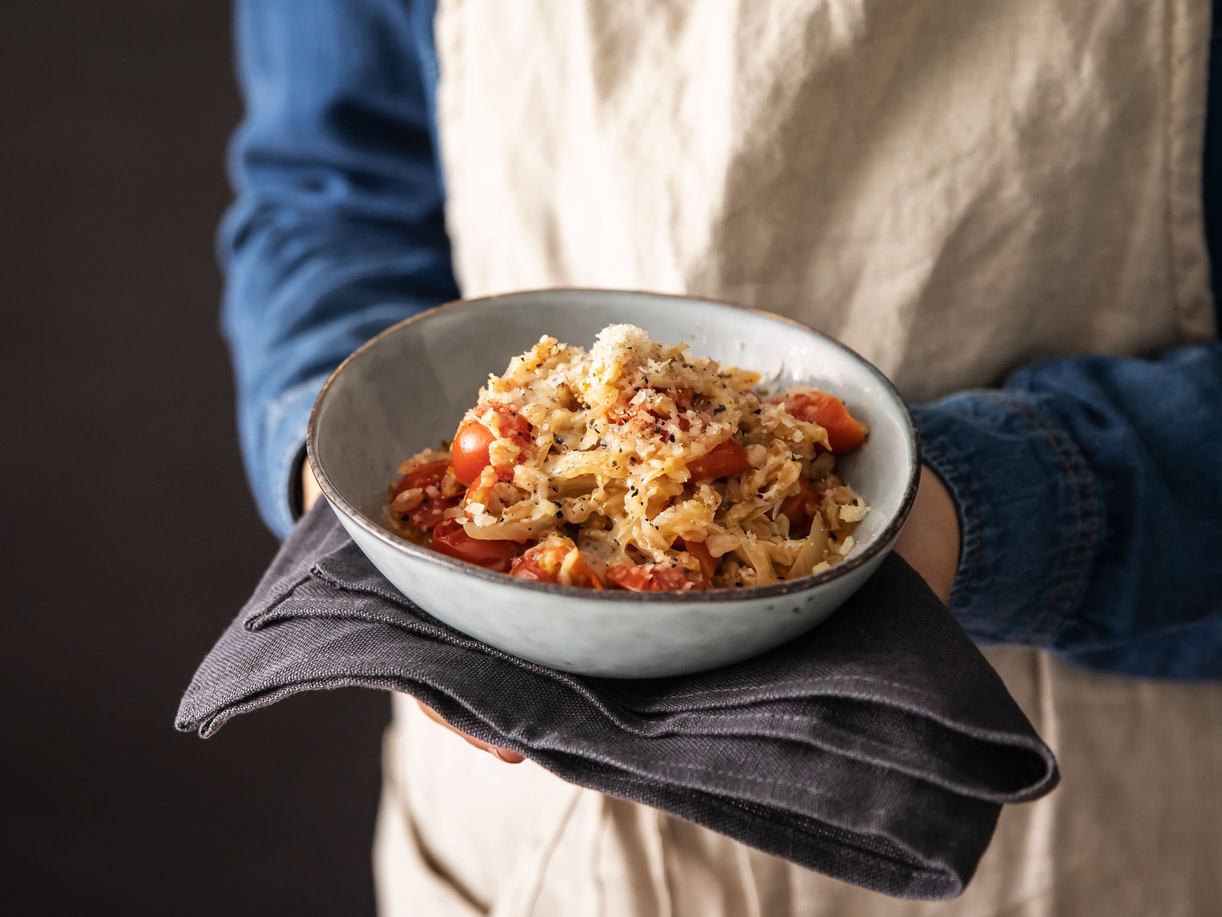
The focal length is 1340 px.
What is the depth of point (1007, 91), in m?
0.512
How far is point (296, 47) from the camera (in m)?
0.641
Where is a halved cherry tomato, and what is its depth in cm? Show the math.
Position in the image: (655, 577)
Opposite edges: (606, 573), (710, 583)
Apparent size = √((710 − 606)² + (583 − 573)²) = 104 px
Physical size ≈ 3.0 cm
Depth = focal length × physical size ÷ apparent size = 1340 × 3.0 ÷ 104 = 38.7 cm
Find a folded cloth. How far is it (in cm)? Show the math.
Position in the image: (683, 746)
Opposite edges: (225, 636), (1056, 783)
Apparent size = √((1056 − 225)² + (783 − 636)²) = 844 px
Physical size ≈ 24.4 cm
Depth = focal length × physical size ÷ apparent size = 1340 × 24.4 ÷ 844 = 38.7 cm
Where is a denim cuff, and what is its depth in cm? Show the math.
Position in the image: (1013, 512)
Opposite edges: (986, 390), (1042, 644)
Apparent size = √((1042 − 986)² + (644 − 390)²) = 260 px
Physical size ≈ 9.4 cm
Depth = focal length × physical size ÷ apparent size = 1340 × 9.4 ÷ 260 = 48.4 cm
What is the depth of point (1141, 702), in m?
0.581
